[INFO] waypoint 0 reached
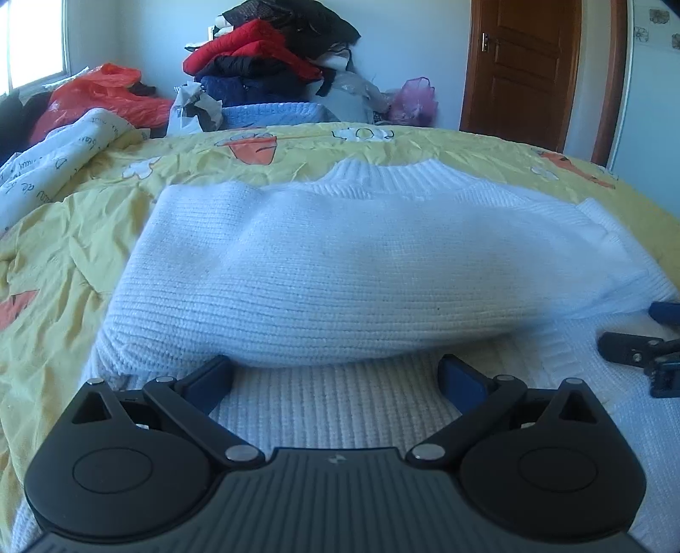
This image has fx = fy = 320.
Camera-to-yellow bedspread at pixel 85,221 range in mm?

236

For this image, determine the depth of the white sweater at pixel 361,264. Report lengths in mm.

173

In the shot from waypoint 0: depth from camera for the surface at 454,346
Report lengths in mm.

147

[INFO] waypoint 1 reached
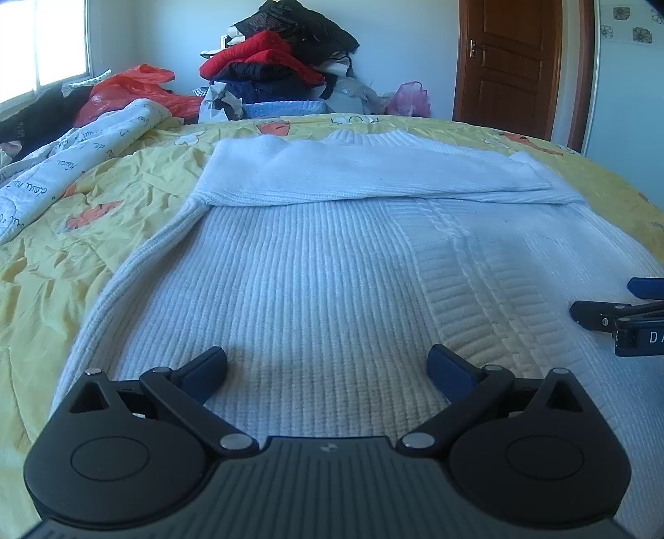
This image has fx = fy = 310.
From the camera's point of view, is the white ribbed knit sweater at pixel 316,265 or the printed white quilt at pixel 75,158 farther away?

printed white quilt

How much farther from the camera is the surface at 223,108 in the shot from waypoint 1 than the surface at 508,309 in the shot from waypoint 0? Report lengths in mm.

544

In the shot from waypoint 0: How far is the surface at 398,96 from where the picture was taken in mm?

1625

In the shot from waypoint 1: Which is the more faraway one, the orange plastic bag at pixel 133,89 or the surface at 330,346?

orange plastic bag at pixel 133,89

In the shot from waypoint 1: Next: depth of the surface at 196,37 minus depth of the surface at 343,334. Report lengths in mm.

1584

